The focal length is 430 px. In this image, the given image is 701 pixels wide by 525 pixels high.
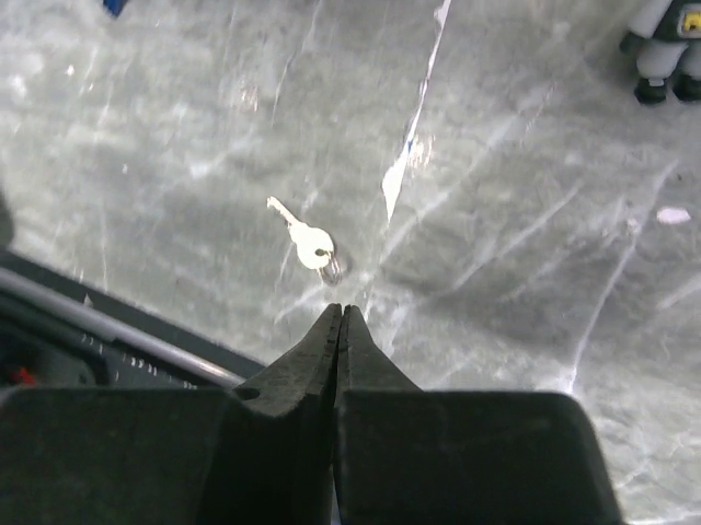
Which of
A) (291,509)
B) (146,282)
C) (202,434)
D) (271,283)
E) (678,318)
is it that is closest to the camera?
(202,434)

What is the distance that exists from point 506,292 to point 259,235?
104 mm

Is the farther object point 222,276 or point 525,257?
point 222,276

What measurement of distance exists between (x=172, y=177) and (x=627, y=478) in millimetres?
233

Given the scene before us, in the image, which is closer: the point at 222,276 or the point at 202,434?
the point at 202,434

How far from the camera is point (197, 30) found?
0.15 m

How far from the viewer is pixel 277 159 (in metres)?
0.17

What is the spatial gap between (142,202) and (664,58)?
20.3 cm

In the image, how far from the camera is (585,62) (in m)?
0.12

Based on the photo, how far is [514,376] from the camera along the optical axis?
0.17 m

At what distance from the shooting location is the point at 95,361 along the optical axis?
0.27m

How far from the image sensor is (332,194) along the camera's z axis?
0.17m

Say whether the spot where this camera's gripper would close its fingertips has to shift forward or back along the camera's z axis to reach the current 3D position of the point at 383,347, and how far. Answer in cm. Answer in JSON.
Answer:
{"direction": "forward", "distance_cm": 4.1}

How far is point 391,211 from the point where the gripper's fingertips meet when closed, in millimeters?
42

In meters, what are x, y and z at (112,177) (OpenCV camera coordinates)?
(-0.116, -0.039, 0.201)

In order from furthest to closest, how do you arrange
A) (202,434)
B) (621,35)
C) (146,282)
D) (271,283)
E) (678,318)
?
(146,282), (271,283), (678,318), (621,35), (202,434)

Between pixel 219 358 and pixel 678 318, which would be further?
pixel 219 358

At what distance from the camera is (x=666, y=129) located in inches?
4.77

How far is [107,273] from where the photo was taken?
23.4 cm

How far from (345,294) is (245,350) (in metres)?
0.07

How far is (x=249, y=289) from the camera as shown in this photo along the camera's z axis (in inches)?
7.99

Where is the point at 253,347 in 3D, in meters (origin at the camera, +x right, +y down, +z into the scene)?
(-0.054, 0.045, 0.220)

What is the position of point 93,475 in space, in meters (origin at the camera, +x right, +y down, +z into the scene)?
(-0.019, 0.015, 0.030)

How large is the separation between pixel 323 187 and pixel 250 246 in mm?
48

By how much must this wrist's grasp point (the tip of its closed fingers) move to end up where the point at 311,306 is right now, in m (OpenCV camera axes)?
(-0.016, 0.003, 0.045)

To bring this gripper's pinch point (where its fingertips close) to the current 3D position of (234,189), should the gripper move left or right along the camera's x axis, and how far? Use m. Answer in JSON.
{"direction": "left", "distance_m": 0.047}
